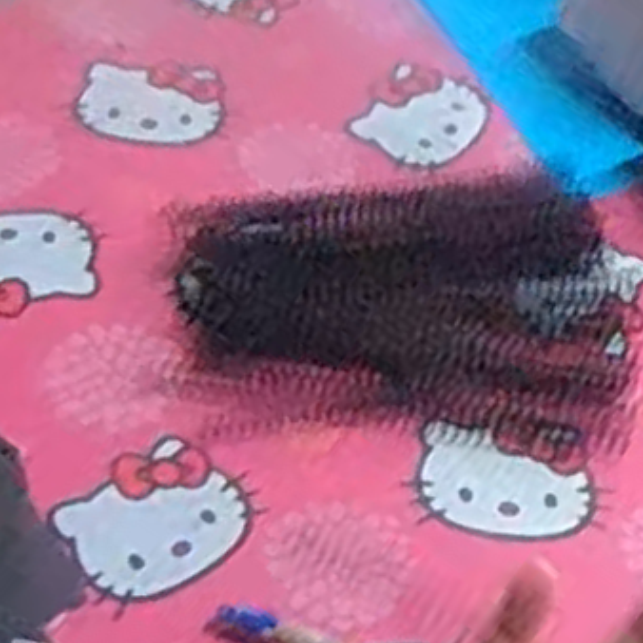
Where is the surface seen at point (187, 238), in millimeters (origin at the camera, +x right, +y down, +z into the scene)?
(-69, -42, 722)

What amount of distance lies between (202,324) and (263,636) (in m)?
0.181

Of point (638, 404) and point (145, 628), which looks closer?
point (145, 628)

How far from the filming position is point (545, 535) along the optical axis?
2.016 ft

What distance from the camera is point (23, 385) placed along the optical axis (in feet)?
2.194

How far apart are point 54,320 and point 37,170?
0.367 feet

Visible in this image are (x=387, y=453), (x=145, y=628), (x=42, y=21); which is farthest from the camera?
(x=42, y=21)

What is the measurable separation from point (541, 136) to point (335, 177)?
0.128 metres

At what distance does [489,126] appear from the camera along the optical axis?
2.642 feet

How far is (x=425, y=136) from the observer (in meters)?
0.798

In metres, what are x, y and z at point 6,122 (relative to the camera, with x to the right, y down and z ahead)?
(-0.176, -0.110, 0.803)

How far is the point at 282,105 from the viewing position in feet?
2.664

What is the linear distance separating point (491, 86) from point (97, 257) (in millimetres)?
264

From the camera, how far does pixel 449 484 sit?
629 millimetres

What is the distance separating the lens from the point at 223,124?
31.61 inches

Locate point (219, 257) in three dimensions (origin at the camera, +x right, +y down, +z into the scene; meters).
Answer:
(-0.051, -0.032, 0.711)

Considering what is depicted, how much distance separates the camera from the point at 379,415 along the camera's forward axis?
652 mm

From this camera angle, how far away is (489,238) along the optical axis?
728 mm

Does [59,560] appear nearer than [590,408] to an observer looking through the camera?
Yes

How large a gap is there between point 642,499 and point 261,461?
0.591 ft

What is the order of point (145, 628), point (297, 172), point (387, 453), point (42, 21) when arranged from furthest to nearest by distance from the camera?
point (42, 21) > point (297, 172) > point (387, 453) > point (145, 628)

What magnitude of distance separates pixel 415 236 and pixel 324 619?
0.756 feet

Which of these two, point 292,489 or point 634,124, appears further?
point 634,124
